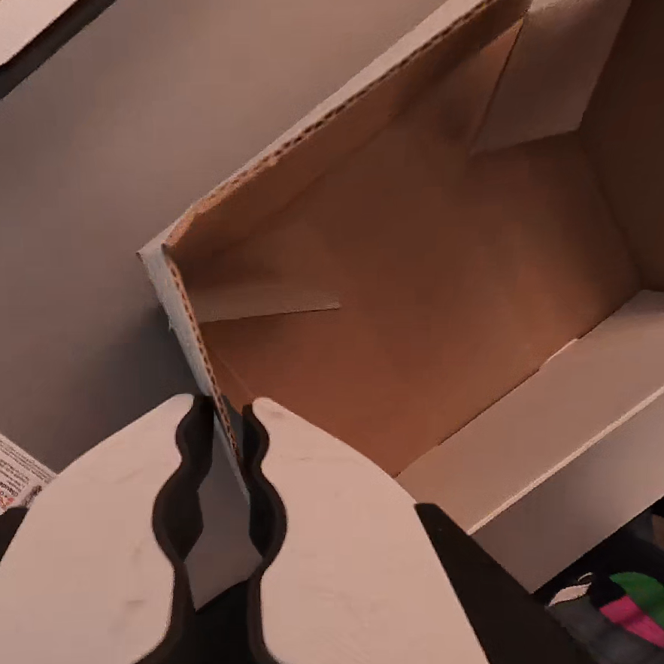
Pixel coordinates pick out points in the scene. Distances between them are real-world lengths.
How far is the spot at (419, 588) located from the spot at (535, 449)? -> Close to 0.392 metres.
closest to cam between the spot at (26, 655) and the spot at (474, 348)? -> The spot at (26, 655) is closer to the camera.
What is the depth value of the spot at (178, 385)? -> I'd estimate 0.430 metres.
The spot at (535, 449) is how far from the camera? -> 0.446 metres.
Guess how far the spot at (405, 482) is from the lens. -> About 0.483 metres from the camera.
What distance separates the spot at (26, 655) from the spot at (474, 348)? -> About 0.467 metres.
